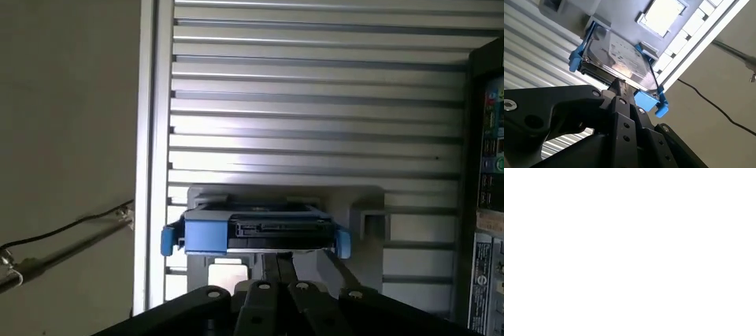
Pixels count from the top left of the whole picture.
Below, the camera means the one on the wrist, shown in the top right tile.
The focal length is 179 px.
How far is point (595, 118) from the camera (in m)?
0.11
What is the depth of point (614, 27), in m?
0.30
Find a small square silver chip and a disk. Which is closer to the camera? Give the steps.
Small square silver chip: pixel (663, 11), depth ≈ 27.5 cm
Disk: pixel (615, 56), depth ≈ 21.3 cm
Comparison: 21.3 < 27.5
Closer to the camera: disk
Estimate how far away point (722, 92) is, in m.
1.30
